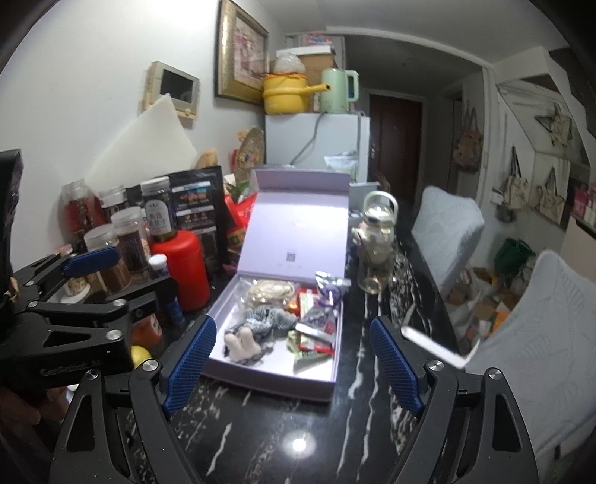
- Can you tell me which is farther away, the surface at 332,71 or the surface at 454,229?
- the surface at 332,71
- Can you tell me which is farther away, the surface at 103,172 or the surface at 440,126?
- the surface at 440,126
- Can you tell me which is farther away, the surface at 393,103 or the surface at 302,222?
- the surface at 393,103
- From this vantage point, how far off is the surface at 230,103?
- 79.8 cm
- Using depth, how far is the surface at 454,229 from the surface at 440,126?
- 300.2 cm
